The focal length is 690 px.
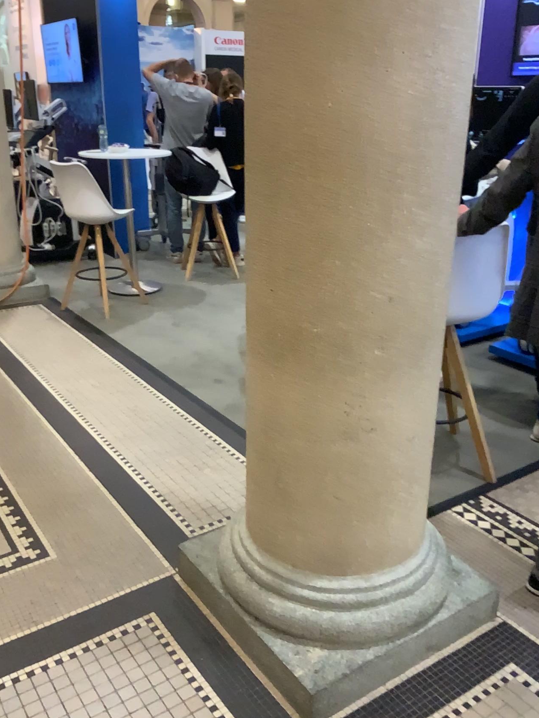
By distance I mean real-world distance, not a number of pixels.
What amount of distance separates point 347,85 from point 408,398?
759 mm

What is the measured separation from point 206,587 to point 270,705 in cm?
44

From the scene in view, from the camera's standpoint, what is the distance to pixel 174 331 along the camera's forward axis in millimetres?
4622

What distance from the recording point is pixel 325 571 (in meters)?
1.87

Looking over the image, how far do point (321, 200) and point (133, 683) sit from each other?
53.9 inches

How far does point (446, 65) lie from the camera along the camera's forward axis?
1.47m

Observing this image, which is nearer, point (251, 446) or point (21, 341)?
point (251, 446)

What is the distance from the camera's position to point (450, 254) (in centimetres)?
170

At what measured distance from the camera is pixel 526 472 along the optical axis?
286 centimetres

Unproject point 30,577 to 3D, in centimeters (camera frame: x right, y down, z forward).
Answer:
(-79, 73, 227)

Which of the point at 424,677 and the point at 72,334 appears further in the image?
the point at 72,334

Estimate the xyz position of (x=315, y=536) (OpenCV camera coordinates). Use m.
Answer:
(0.12, 0.47, 1.83)

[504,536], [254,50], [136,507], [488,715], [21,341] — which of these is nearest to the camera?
[254,50]

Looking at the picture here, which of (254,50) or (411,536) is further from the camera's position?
(411,536)

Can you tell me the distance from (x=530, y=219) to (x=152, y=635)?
5.34 ft

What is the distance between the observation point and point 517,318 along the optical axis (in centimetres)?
200

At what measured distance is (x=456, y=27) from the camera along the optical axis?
4.84ft

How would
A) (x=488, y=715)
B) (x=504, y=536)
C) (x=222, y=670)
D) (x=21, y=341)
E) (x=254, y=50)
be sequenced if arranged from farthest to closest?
(x=21, y=341)
(x=504, y=536)
(x=222, y=670)
(x=488, y=715)
(x=254, y=50)

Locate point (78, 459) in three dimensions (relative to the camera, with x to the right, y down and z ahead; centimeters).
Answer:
(-84, 44, 302)

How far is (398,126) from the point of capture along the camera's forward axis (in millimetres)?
1461

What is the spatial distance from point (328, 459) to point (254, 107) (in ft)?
2.85

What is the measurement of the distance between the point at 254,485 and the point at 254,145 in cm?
91

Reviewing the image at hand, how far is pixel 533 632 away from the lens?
205 cm
